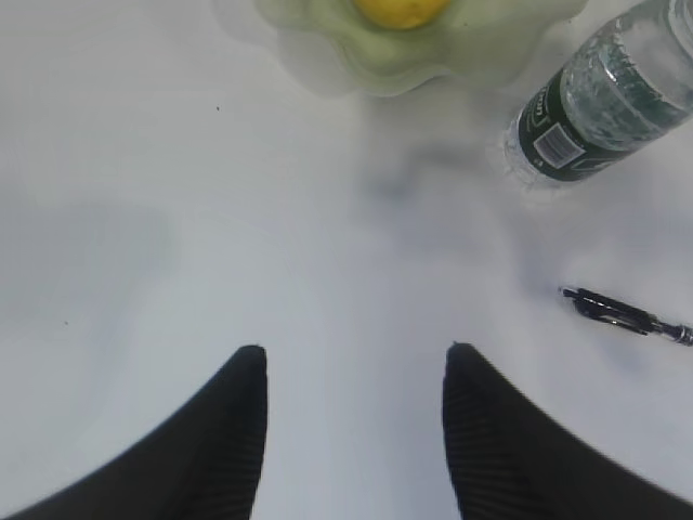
Query: Along the approach vector, what's the offset from the TCP to the bottle? (Unit: centimeters)
Result: approx. 14.7 centimeters
Query: In the camera's picture, would you move the gripper up or down to point at the bottle?
Result: up
Query: How deep is the pen relative to the fingertips, in the gripper's pointing direction? (Unit: centimeters)
Result: approx. 19.8 centimeters
Query: What's the lateral misalignment of the pen relative to the jaws? (Unit: centimeters)
Result: 15.3 centimeters right
Query: Camera view: the bottle left or right of the gripper?
Result: right
